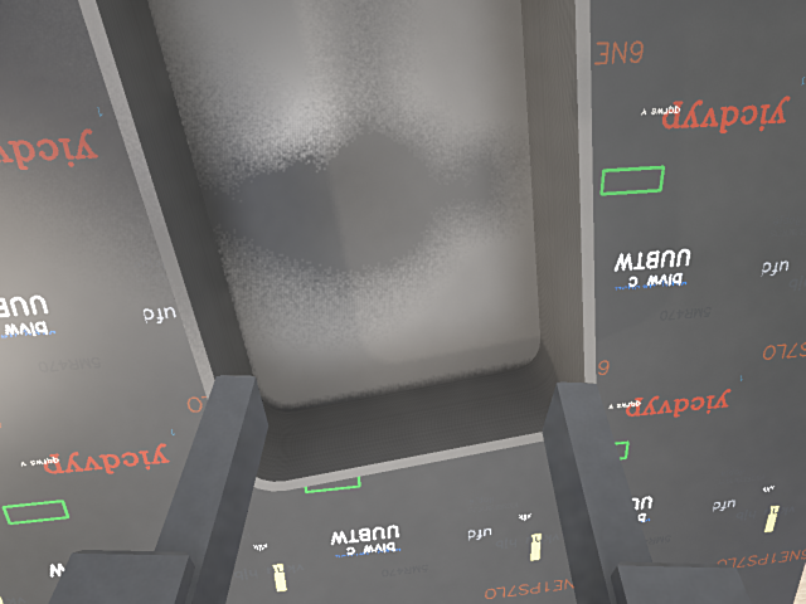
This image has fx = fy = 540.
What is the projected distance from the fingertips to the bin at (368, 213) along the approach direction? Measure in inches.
6.4in
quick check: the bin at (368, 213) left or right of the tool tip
left
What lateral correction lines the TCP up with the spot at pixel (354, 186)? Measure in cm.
left 2.8cm
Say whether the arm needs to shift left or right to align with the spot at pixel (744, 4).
right
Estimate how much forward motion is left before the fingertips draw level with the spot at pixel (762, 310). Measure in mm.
170mm
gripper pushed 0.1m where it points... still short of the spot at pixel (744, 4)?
yep
